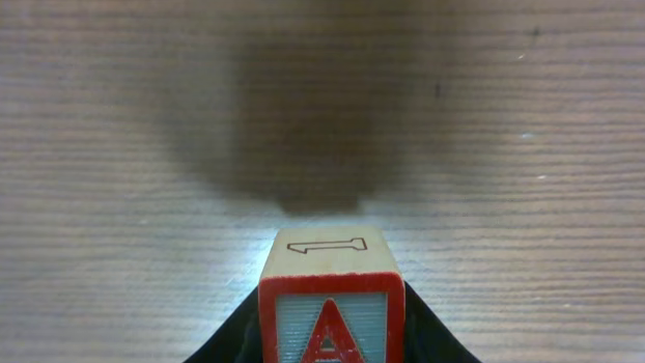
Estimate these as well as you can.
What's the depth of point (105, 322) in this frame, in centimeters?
13.2 centimeters
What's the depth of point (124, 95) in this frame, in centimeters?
11.4 centimeters
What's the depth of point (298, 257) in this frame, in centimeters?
7.5 centimeters
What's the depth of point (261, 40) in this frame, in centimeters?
11.2 centimeters
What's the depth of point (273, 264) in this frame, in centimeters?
7.3 centimeters
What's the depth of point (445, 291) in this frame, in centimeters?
13.5 centimeters
